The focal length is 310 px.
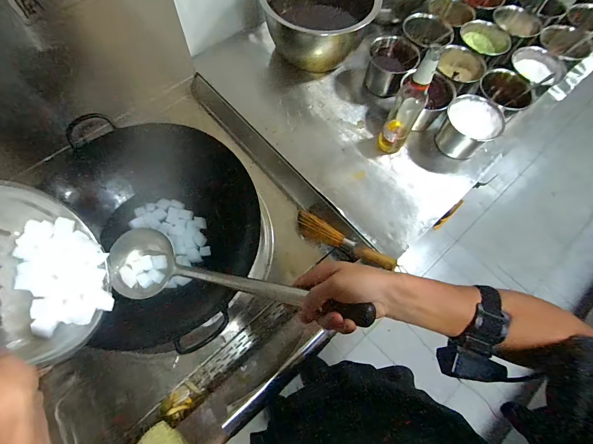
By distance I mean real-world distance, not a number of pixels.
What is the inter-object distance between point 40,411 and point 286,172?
582 millimetres

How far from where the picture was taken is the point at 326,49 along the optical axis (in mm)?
801

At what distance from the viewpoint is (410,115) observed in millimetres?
667

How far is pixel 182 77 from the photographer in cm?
78.3

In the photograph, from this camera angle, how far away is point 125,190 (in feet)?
2.219

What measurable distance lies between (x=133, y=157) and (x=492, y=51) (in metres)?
0.932

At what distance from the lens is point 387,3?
892 mm

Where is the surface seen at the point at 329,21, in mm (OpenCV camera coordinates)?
(88, -534, 831)

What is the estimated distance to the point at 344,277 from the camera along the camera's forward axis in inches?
13.57

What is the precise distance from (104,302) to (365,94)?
78.6cm

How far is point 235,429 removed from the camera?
1.822 feet

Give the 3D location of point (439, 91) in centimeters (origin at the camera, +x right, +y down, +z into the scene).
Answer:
(35.4, -32.3, 77.5)

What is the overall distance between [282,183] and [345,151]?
0.174 metres

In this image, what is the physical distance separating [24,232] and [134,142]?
27.9 cm

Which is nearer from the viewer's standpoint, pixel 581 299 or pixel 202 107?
pixel 202 107

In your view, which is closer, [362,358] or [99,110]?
[99,110]

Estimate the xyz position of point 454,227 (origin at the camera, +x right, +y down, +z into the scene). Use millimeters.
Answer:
(721, 24, 1420)

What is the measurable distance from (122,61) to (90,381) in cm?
64.6

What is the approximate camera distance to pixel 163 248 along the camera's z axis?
0.552 metres

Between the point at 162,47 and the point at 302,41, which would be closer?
the point at 162,47

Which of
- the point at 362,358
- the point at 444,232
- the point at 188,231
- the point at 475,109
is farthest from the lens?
the point at 444,232

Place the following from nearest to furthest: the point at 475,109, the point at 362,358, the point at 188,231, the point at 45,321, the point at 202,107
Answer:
the point at 45,321, the point at 188,231, the point at 475,109, the point at 202,107, the point at 362,358

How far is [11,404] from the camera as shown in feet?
0.988
